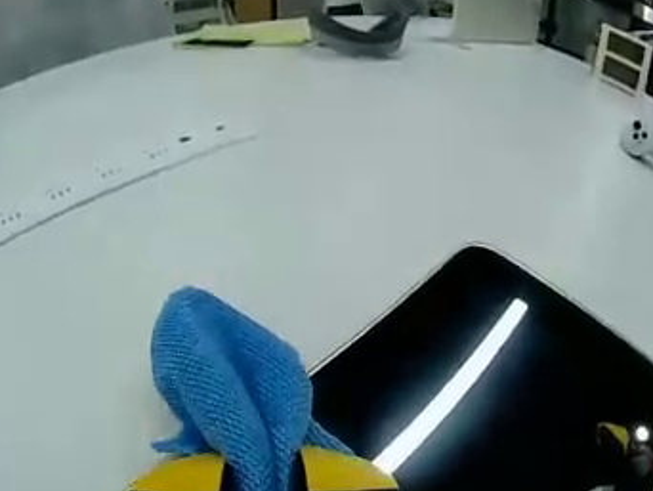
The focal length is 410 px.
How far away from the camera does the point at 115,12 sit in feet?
2.33

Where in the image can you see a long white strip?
(77,186)

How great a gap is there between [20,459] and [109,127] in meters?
0.33

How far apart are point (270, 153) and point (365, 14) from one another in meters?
1.28

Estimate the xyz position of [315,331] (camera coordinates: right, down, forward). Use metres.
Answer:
(-0.004, 0.037, 0.174)

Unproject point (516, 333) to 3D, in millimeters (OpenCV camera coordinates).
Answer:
(92, 39, 175)

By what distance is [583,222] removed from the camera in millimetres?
271

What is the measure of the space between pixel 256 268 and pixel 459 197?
6.12 inches

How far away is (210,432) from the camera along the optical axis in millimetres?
101

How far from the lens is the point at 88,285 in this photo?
18.2cm

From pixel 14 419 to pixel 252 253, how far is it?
0.14 metres

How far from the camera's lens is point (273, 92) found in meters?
0.42

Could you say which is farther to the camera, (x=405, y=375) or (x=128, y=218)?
(x=128, y=218)

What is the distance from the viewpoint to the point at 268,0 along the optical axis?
3.98 metres

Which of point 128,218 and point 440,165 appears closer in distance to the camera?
point 128,218

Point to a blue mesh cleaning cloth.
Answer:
(233, 390)

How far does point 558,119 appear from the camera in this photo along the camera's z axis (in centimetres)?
48.1

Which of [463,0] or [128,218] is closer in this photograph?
[128,218]

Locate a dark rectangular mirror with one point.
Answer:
(518, 419)

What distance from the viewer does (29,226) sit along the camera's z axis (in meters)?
0.22
